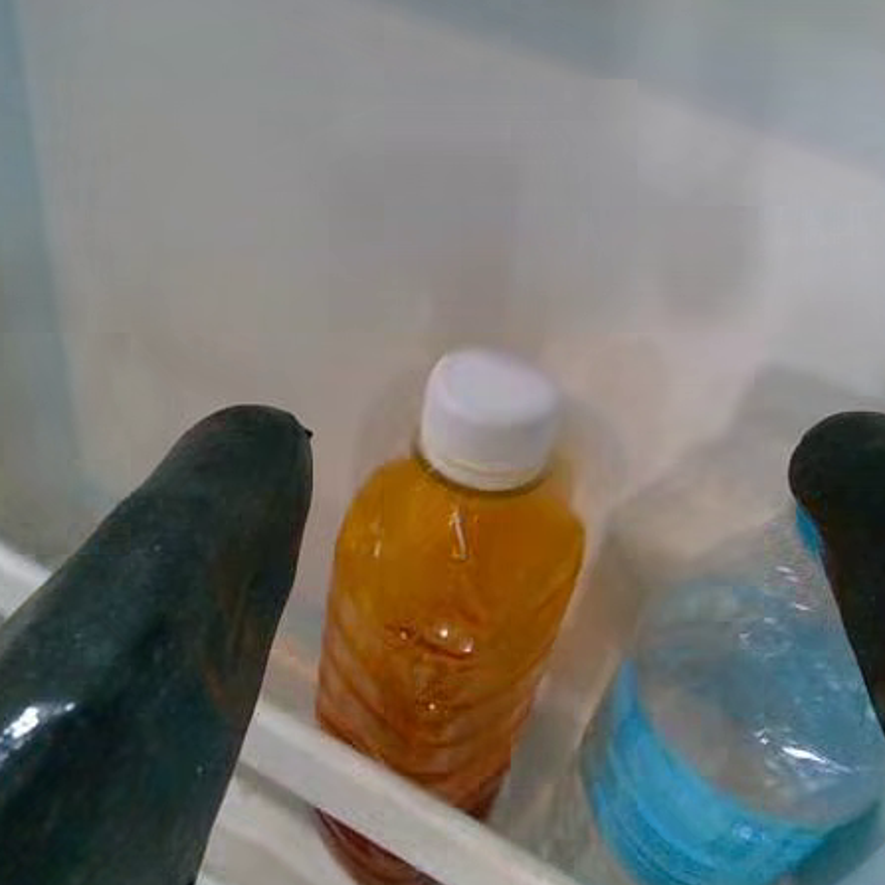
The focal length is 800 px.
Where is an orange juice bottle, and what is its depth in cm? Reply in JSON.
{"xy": [450, 606], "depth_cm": 16.3}
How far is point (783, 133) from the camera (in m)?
0.14
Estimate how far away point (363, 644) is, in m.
0.17
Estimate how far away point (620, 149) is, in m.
0.16
